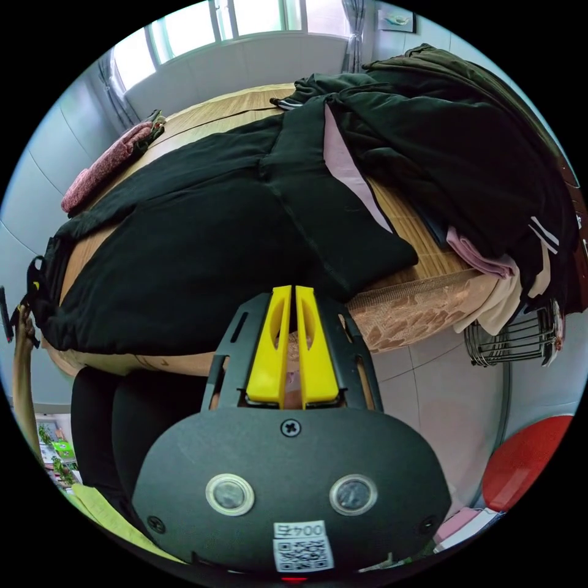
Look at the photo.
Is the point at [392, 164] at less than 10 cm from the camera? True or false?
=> False
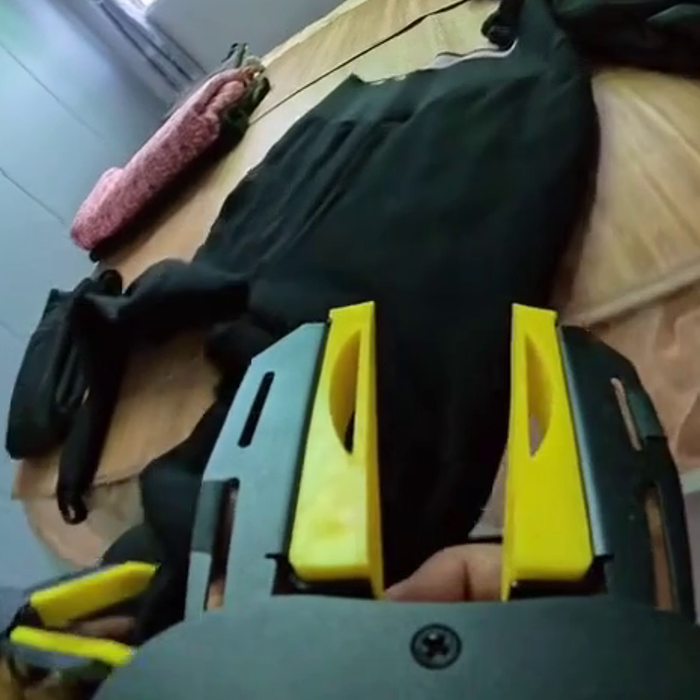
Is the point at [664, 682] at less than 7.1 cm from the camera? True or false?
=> True
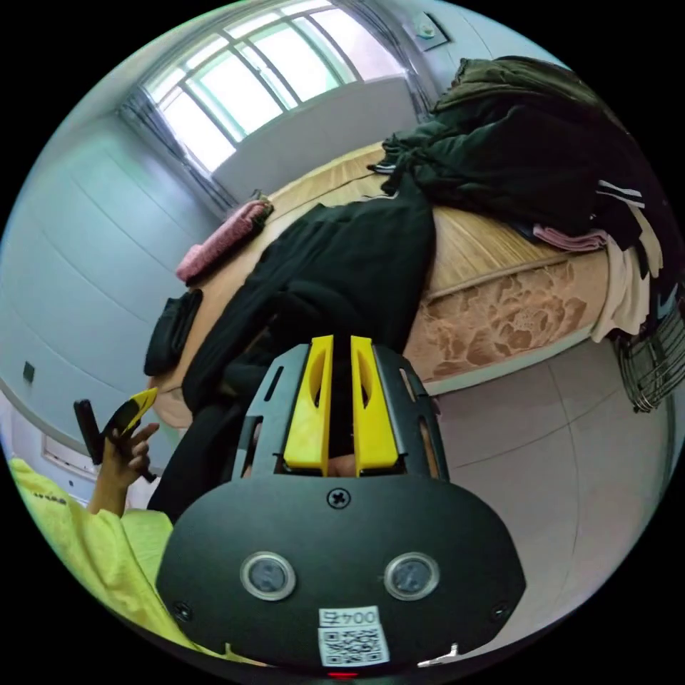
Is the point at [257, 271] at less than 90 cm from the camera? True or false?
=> True
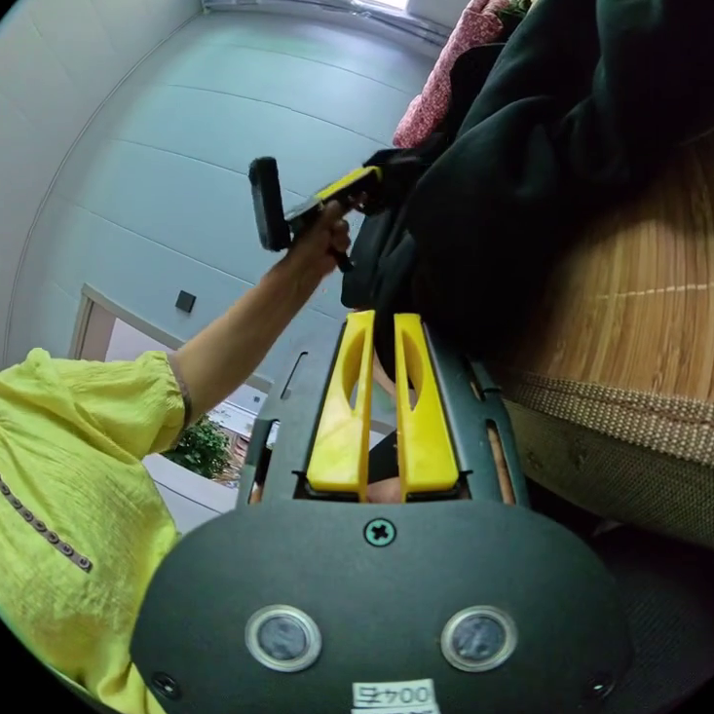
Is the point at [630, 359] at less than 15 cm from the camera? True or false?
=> True
